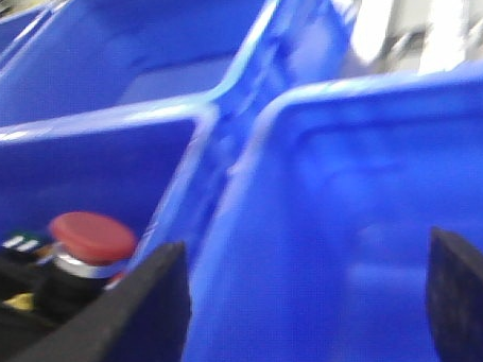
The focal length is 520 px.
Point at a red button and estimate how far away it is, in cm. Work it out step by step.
Position in the image: (92, 237)
Opposite edges: (50, 228), (134, 249)
Span in the image = sqrt((134 - 50)**2 + (249 - 228)**2) = 87 px
Actual span ~ 3.7 cm
Distance from the camera = focal length * actual span / span in the image = 520 * 3.7 / 87 = 22.1 cm
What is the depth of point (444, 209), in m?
0.421
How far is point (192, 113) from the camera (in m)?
0.418
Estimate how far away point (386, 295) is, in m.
0.417
